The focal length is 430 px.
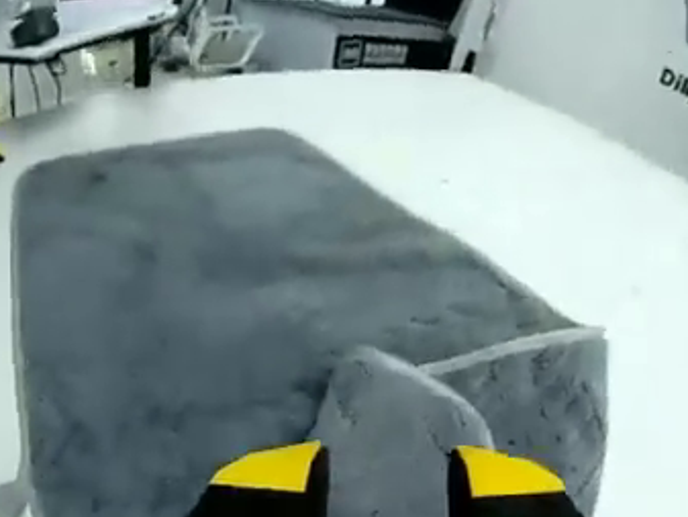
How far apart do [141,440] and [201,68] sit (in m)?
2.420

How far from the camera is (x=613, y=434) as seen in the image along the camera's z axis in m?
0.211

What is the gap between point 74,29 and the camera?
42.0 centimetres

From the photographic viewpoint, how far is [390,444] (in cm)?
17.5

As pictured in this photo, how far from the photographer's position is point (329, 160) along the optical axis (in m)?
0.453

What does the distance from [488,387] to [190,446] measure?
160 mm

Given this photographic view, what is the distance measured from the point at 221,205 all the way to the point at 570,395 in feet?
0.972

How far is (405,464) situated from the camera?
17.2 centimetres

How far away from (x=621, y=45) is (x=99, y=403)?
271.3 cm

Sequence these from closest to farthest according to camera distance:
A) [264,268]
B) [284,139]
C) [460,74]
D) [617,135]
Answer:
[264,268]
[284,139]
[460,74]
[617,135]

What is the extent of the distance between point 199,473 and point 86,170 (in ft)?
1.117

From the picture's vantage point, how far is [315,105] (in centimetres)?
62.3

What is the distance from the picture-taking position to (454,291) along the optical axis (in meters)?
0.300

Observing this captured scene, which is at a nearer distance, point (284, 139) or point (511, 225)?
point (511, 225)

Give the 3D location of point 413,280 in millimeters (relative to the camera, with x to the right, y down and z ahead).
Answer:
(49, 16, 305)

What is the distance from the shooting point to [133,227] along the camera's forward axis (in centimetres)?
31.3

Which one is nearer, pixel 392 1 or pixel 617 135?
pixel 617 135

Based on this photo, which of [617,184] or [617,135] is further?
[617,135]

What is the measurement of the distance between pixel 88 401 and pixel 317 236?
0.677ft

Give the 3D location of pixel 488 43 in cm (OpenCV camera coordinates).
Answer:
(89.3, -135.8, 237.5)

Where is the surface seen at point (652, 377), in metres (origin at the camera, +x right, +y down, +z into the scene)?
(0.224, 0.089, 0.250)

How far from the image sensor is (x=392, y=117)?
2.035ft

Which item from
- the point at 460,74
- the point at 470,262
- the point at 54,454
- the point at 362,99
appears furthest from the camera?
the point at 460,74
